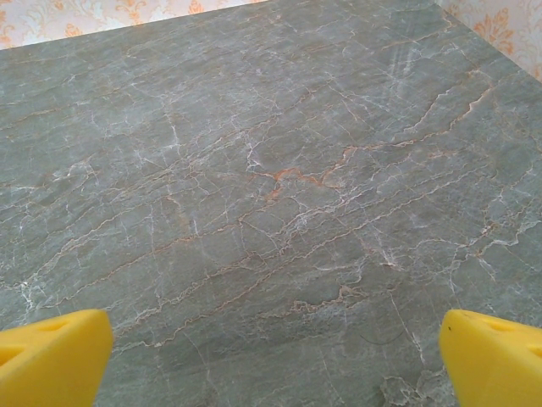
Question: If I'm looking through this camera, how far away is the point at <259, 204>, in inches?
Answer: 7.6

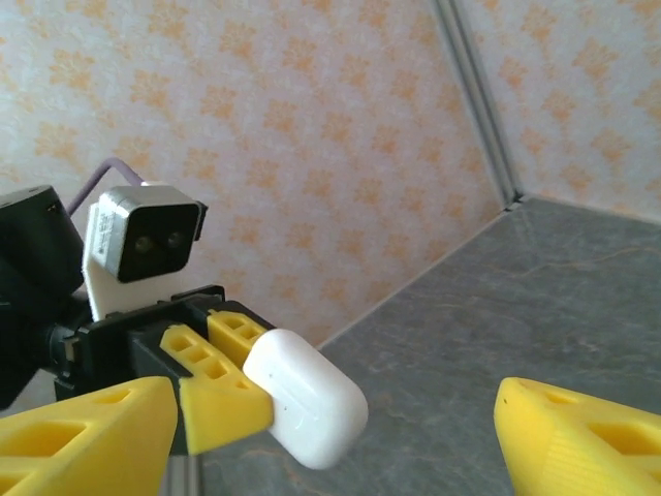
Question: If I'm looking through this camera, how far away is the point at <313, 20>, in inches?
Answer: 24.1

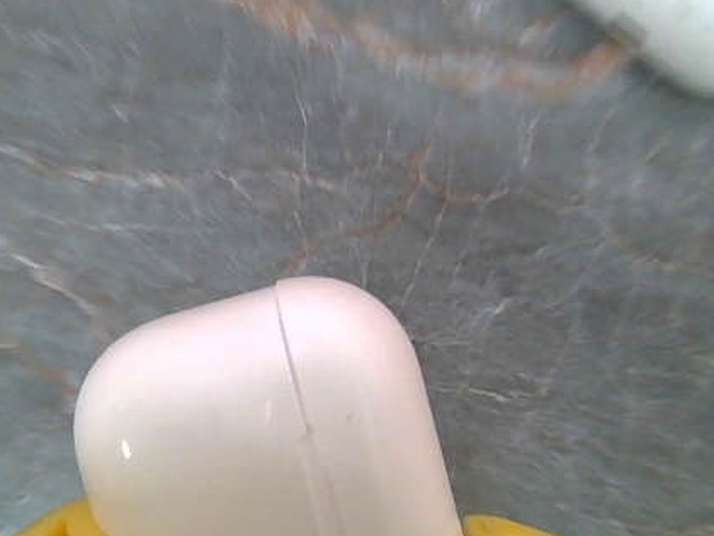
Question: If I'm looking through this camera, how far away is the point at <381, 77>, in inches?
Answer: 6.2

